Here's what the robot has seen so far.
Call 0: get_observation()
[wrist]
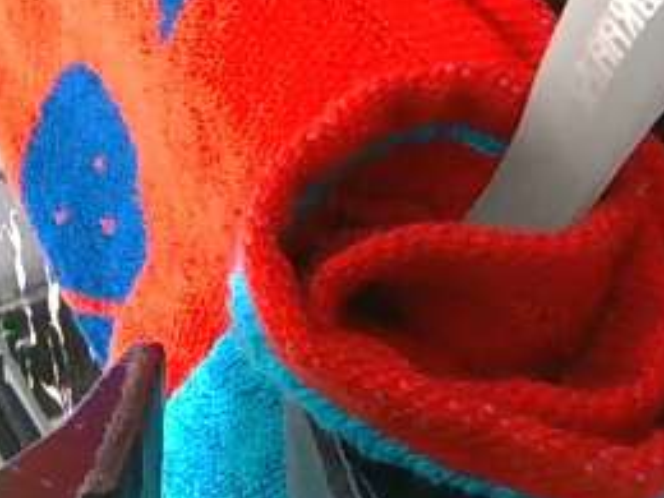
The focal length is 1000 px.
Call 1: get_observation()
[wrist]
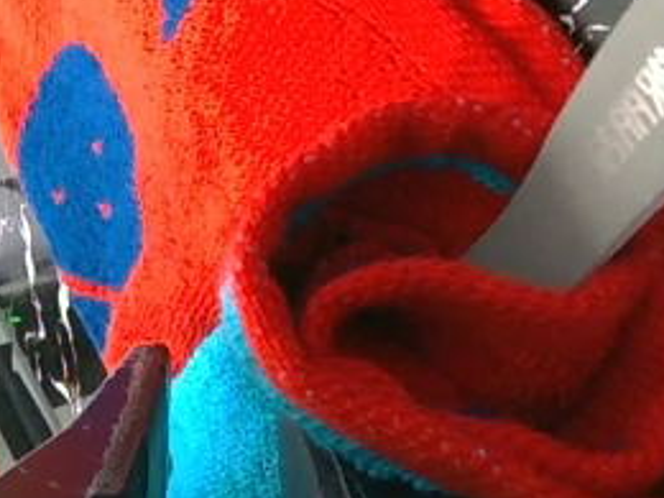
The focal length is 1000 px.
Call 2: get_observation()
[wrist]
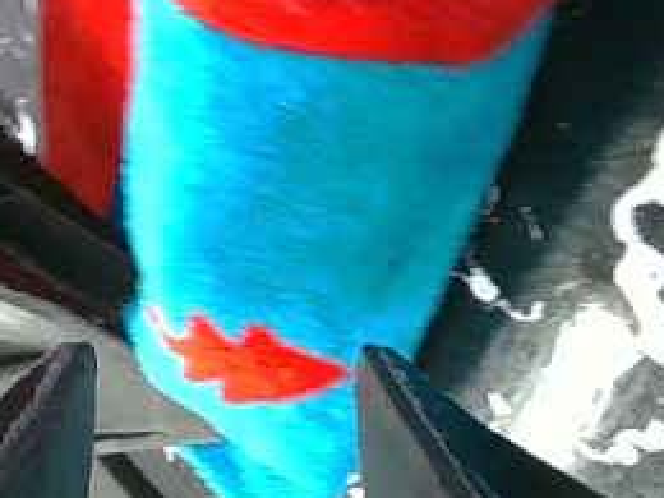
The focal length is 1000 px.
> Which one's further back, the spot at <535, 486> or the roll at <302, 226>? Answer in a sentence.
When the spot at <535, 486> and the roll at <302, 226> are compared by camera distance, the farther is the roll at <302, 226>.
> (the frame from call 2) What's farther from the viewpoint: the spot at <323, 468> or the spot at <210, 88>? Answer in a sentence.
Between the spot at <323, 468> and the spot at <210, 88>, the more distant from the lens is the spot at <323, 468>.
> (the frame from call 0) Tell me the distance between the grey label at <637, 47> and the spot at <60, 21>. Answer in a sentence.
The straight-line distance between the grey label at <637, 47> and the spot at <60, 21> is 13.4 centimeters.
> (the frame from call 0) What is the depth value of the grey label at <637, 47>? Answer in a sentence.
The grey label at <637, 47> sits 9.1 centimeters from the camera.
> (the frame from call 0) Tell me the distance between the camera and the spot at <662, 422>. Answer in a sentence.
The range from the camera to the spot at <662, 422> is 9.8 centimeters.
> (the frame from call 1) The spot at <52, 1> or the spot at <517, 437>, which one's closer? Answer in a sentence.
Between the spot at <517, 437> and the spot at <52, 1>, the lens is nearest to the spot at <517, 437>.
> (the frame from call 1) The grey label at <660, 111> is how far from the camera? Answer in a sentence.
The photo places the grey label at <660, 111> at a depth of 8.8 centimeters.
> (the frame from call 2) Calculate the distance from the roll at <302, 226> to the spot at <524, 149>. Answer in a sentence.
Taking depth into account, the roll at <302, 226> and the spot at <524, 149> are 4.4 centimeters apart.
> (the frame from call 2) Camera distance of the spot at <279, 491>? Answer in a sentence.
The spot at <279, 491> sits 21.0 centimeters from the camera.
